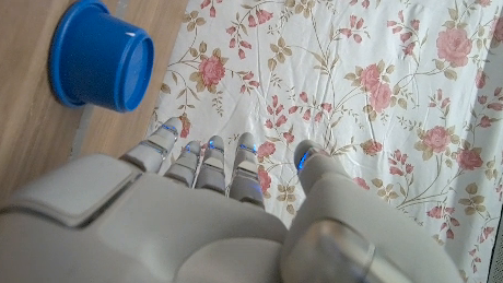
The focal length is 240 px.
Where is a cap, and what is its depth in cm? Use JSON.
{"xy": [98, 56], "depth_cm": 16.7}
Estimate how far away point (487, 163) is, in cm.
56.9
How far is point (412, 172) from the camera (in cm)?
55.8
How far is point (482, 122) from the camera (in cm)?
58.2
